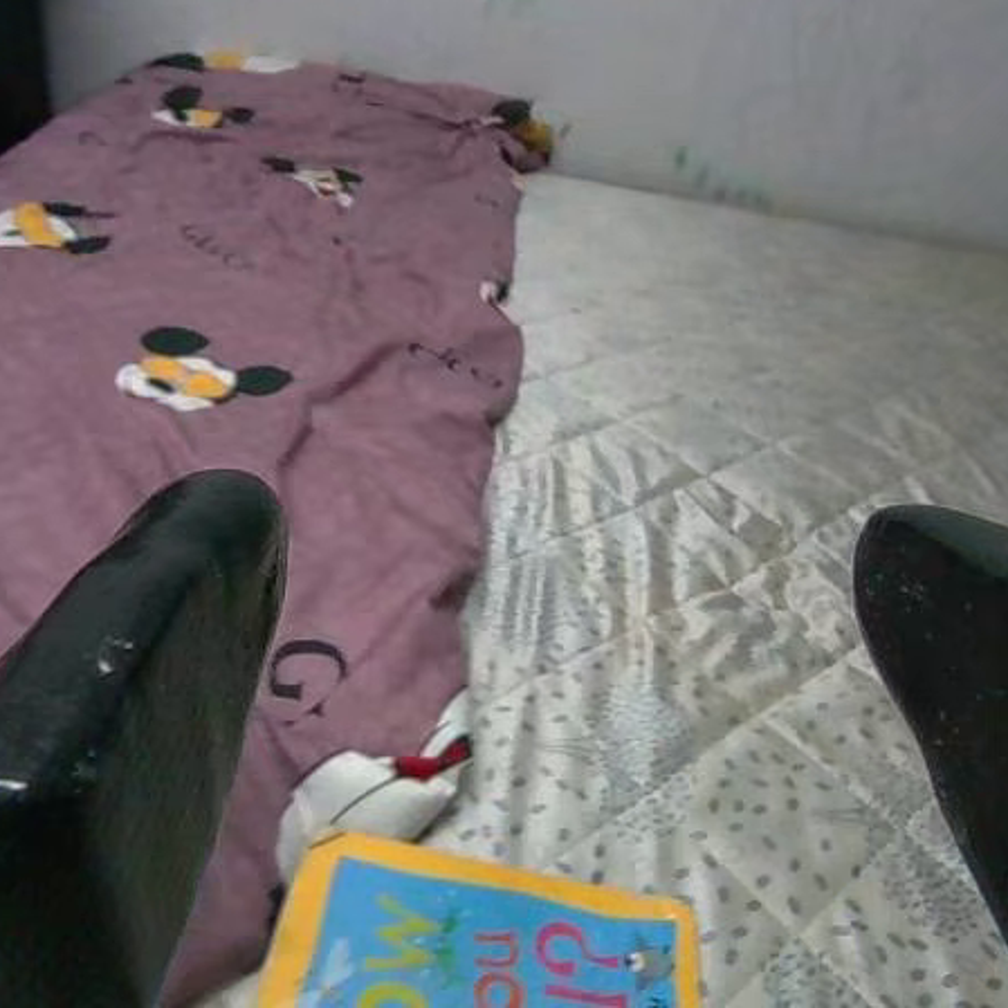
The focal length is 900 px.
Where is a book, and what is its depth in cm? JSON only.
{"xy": [488, 955], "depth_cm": 39.9}
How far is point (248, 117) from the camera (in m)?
1.24
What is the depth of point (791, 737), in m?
0.54
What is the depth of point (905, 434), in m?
0.88
